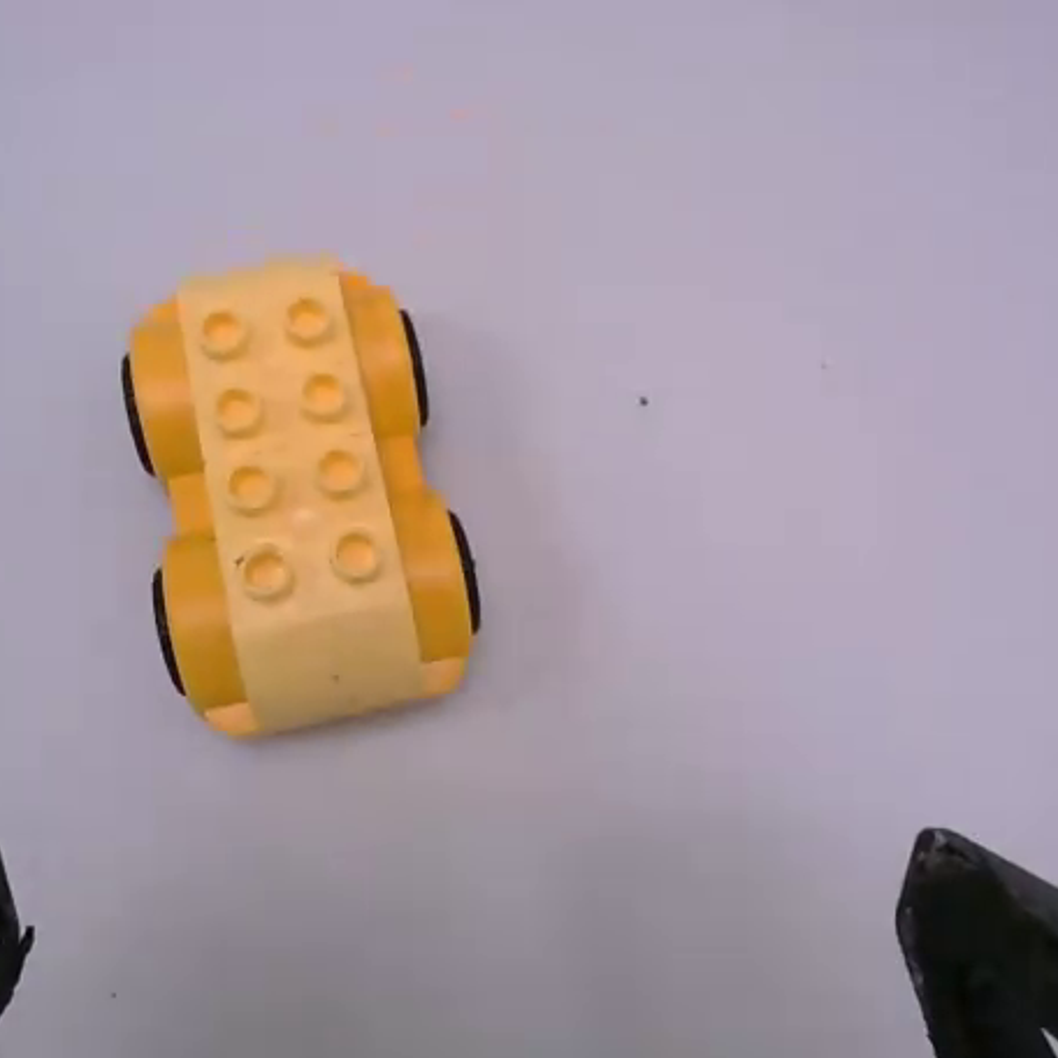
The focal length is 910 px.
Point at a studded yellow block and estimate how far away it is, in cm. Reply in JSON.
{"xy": [314, 590], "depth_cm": 15.7}
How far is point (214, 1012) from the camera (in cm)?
17.1
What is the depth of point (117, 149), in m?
0.224
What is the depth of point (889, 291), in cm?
23.0
